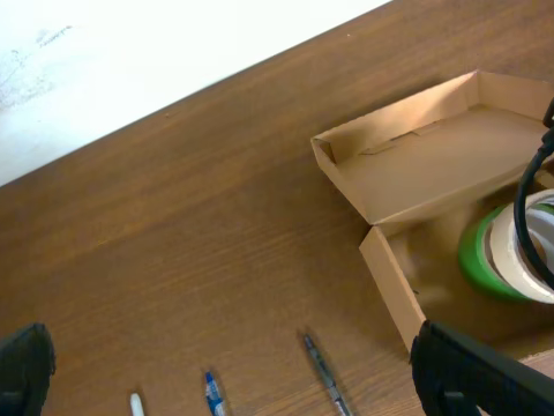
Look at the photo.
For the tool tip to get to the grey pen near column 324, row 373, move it 0.090 m to the right, 0.248 m down and 0.199 m forward.
